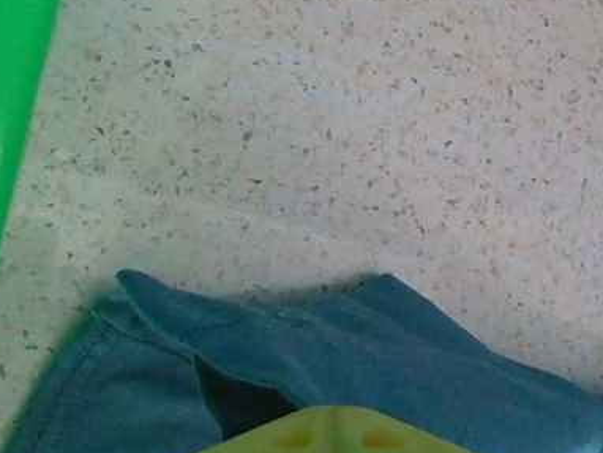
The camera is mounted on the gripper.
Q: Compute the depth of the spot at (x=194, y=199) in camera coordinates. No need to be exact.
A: 8 in
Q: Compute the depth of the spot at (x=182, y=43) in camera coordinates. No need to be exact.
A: 8 in
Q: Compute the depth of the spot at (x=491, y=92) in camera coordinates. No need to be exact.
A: 11 in
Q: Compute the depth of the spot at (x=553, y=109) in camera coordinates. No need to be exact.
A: 11 in
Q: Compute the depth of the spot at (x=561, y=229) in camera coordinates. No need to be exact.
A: 11 in
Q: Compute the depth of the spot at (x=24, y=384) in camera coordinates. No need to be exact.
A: 7 in
